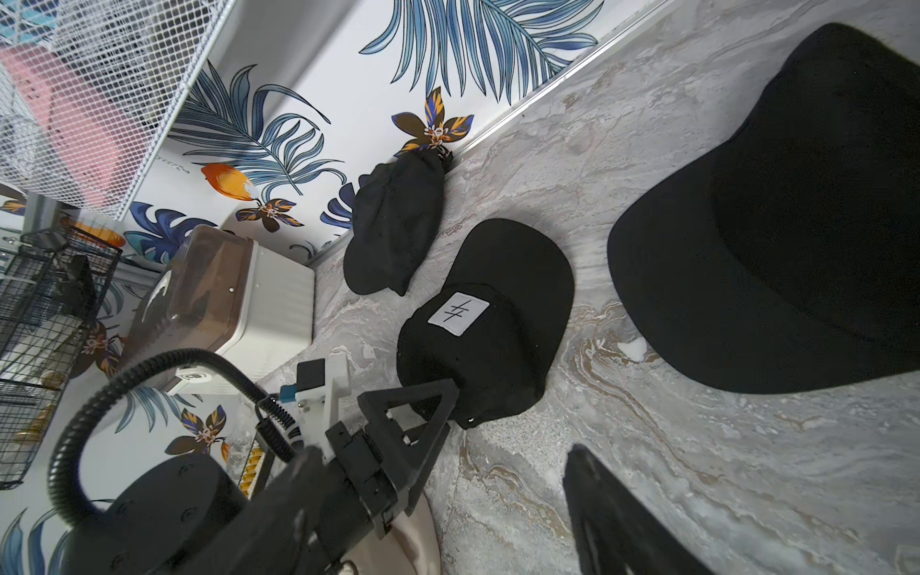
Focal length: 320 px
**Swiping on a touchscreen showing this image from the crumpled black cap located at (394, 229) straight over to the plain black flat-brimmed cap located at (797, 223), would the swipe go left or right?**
right

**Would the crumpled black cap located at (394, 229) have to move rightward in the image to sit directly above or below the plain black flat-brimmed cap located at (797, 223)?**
yes

